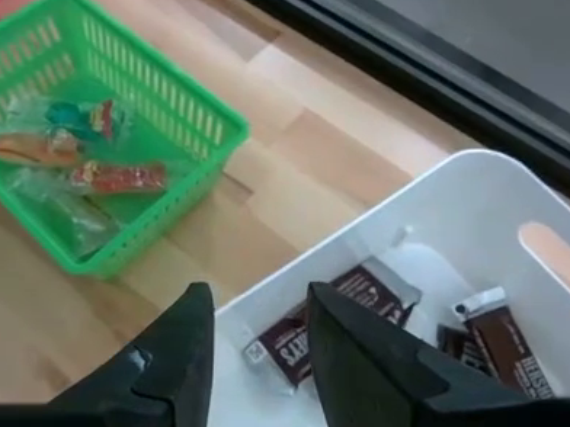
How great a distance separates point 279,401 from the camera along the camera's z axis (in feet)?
0.75

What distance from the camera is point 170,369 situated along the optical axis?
0.212 feet

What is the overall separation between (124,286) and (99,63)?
0.14 metres

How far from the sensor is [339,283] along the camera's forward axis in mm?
245

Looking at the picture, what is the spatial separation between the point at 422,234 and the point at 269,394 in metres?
0.12

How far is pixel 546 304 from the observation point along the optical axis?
238 millimetres

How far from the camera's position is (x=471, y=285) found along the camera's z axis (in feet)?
0.89

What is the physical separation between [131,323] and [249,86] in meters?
0.18

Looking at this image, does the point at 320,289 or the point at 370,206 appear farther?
the point at 370,206

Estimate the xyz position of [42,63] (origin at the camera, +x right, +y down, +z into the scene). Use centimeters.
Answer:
(-14.9, -9.3, 27.8)

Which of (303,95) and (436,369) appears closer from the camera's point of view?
(436,369)

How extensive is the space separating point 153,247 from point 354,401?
0.20 meters

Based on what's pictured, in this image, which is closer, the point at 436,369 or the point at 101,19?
the point at 436,369

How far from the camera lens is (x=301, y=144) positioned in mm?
308

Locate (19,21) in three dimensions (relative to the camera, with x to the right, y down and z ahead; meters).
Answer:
(-0.150, -0.109, 0.253)

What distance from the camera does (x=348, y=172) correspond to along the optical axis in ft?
0.99

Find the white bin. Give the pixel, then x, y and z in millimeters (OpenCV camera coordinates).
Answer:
[490, 214], at (95, 1, 236)

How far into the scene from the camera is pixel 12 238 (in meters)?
0.25
